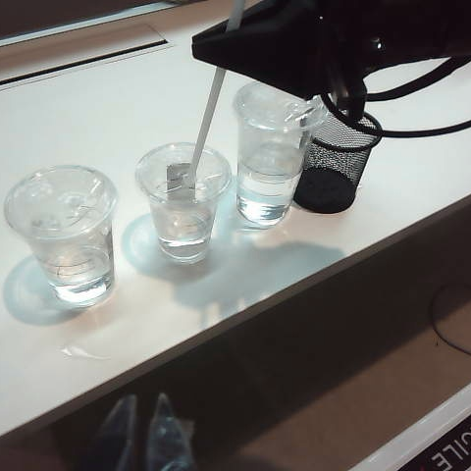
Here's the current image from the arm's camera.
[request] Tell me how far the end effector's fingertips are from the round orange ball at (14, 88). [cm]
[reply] I don't see the round orange ball anywhere in the frame.
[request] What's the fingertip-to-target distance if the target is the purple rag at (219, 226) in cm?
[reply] No purple rag in view, so I can't say.
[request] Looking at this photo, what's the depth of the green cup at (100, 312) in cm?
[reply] The camera can't see the green cup from here.
